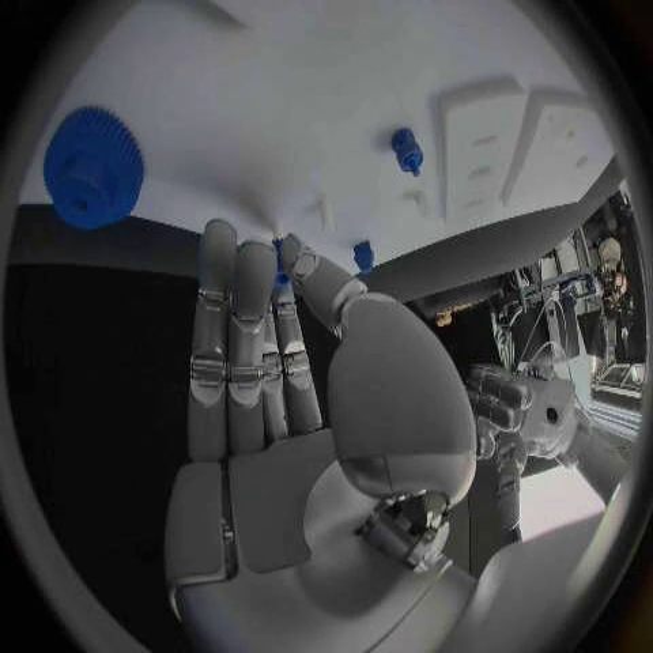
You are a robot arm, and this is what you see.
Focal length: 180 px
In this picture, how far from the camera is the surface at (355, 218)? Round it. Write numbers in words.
Fourteen centimetres.
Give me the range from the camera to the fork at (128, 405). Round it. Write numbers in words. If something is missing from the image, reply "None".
None
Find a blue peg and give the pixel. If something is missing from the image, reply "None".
(403, 148)
